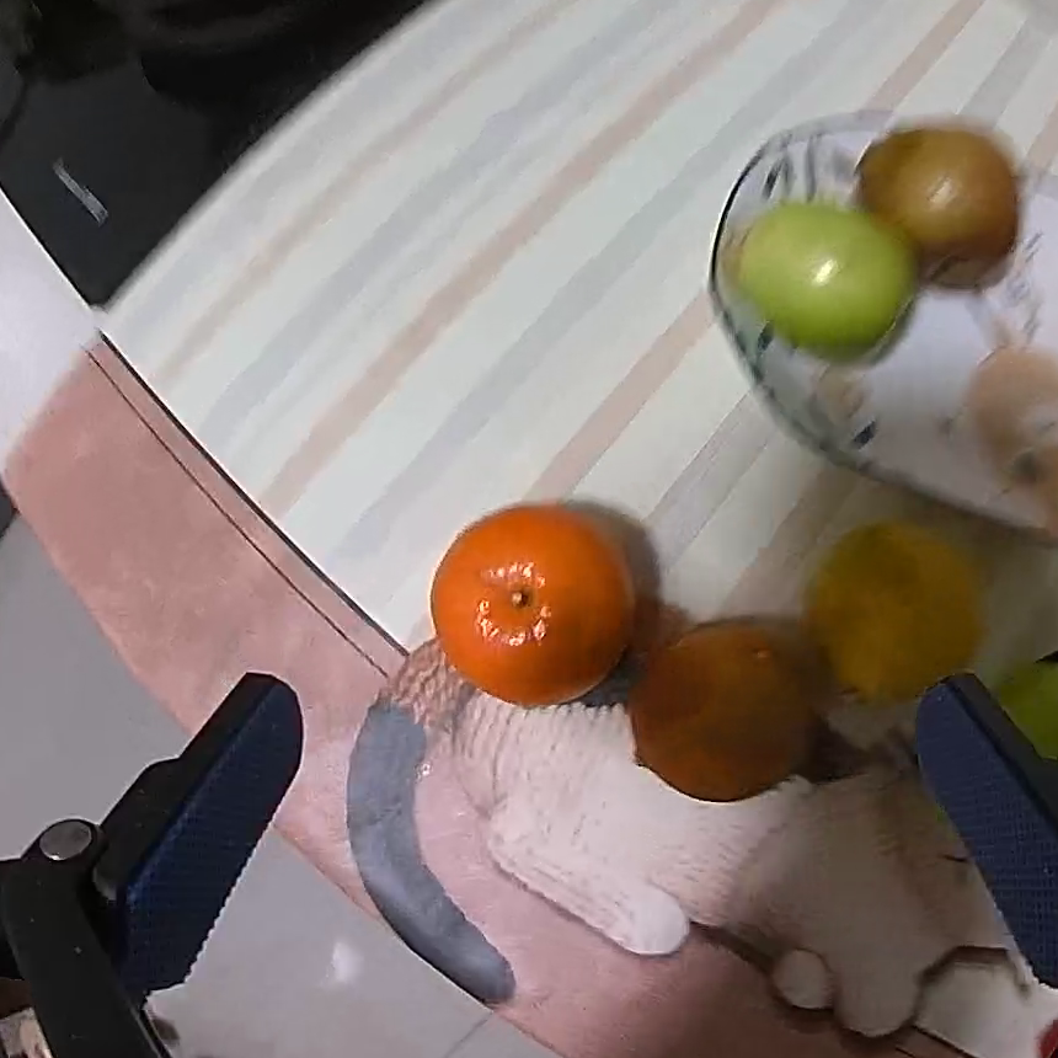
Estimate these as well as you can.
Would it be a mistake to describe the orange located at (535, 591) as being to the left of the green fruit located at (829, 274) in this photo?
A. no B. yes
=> A
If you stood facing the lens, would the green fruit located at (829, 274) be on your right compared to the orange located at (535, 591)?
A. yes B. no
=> B
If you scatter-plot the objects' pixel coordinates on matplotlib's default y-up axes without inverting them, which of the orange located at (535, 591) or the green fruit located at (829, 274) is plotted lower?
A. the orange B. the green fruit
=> B
